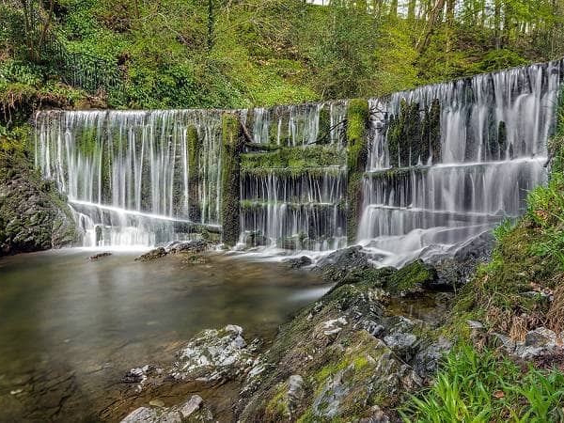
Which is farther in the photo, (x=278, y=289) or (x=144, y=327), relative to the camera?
(x=278, y=289)

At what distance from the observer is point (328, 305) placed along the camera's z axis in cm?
480

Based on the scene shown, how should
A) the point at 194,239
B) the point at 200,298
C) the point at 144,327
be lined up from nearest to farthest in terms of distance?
the point at 144,327 < the point at 200,298 < the point at 194,239

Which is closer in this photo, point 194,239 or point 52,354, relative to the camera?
point 52,354

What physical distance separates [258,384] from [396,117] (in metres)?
8.54

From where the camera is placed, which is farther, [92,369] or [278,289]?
[278,289]

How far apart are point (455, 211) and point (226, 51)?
55.1ft

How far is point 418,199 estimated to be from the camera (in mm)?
9282

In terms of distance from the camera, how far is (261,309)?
237 inches

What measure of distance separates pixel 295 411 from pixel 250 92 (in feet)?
62.7

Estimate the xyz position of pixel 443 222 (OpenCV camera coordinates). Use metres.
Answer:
(3.54, 0.24, 8.72)

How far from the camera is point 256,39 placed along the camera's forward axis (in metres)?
24.2

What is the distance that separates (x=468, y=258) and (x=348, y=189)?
14.6ft

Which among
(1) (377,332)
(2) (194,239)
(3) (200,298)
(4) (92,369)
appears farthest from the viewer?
(2) (194,239)

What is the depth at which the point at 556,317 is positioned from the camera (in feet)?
9.06

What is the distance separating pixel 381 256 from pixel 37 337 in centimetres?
641

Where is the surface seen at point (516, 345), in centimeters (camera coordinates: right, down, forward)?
(158, 90, 268)

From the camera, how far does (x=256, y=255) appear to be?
1020 centimetres

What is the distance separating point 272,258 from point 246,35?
61.0 feet

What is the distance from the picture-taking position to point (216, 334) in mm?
4729

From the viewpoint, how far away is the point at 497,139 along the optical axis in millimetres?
8675

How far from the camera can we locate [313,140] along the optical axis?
445 inches

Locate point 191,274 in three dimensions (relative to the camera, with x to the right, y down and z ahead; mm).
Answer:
(-1908, 1335, 8282)
